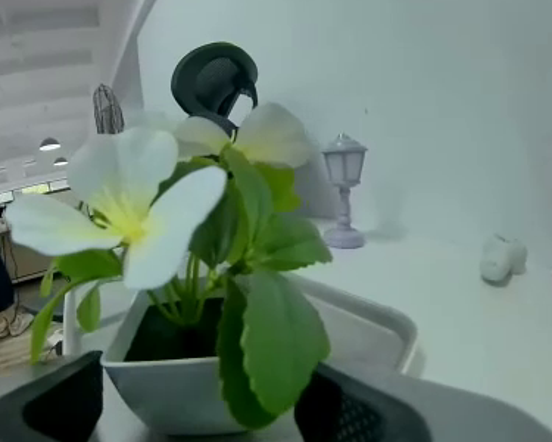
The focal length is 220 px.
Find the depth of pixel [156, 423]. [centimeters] 7.4 centimeters
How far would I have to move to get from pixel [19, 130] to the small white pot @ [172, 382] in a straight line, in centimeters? 550.0 centimeters
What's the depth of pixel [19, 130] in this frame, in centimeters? 226.9 centimeters
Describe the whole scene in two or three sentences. A plant with white flowers and broad green leaves sits in a pale, angular pot in front of the camera, with dark gripper fingers at the bottom edge. Behind it are a light-coloured tray, a small lantern-shaped ornament like a street lamp, a dark round object and a small white object on a white surface. At the left, part of a room with hanging lamps and a white ceiling can be seen.
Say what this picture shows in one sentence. A potted plant with white, yellow-centred flowers and green leaves is held up close to the camera between dark gripper fingers, with a white surface behind it.
